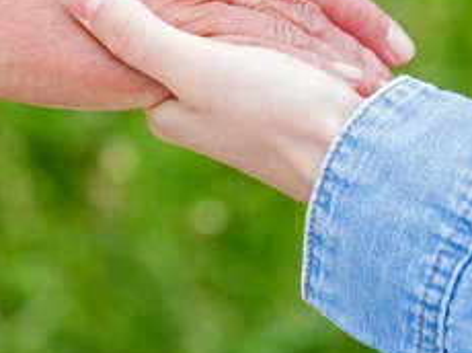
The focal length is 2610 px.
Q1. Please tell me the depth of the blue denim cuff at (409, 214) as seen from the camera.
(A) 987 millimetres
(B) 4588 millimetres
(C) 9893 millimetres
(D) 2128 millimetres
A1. A

